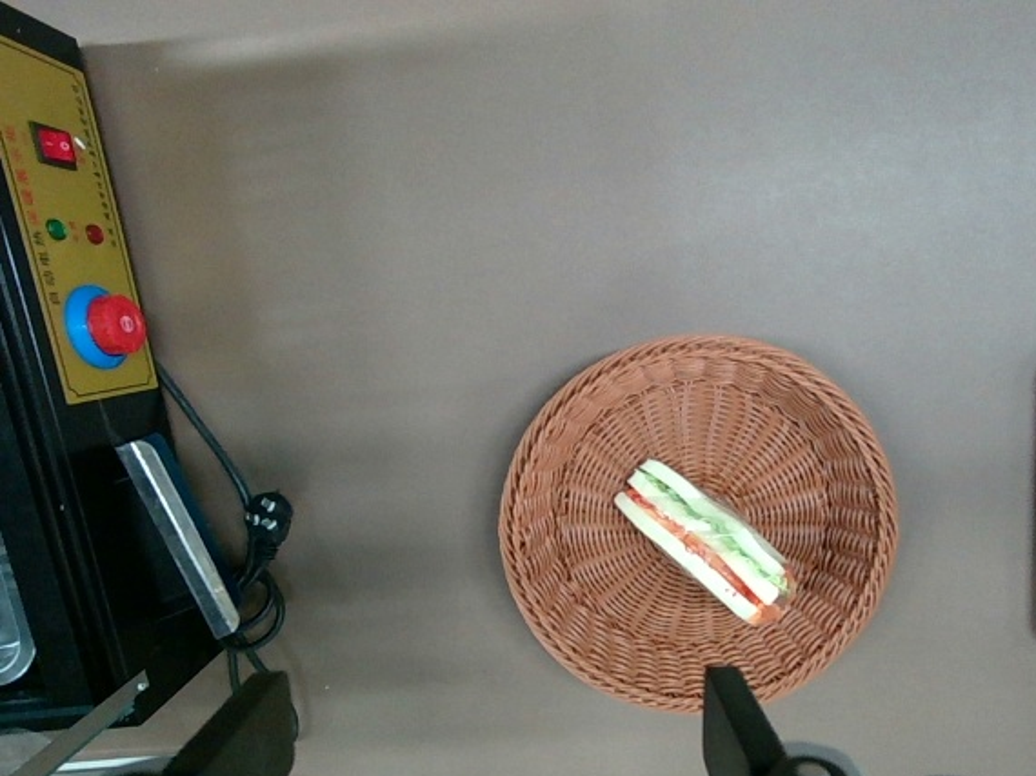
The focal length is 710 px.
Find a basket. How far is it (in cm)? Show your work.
Pixel: (582, 547)
Endpoints: (503, 554), (894, 490)
Size in the image = √((894 − 503)² + (554 − 490)²) = 396 px
Actual size ≈ 29.1 cm
Depth = focal length × actual size ÷ size in the image = 710 × 29.1 ÷ 396 = 52.2 cm
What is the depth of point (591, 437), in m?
0.553
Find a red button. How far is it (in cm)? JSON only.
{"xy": [115, 328], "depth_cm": 50.2}
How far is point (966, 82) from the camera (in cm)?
50.5
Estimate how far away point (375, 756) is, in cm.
62.9
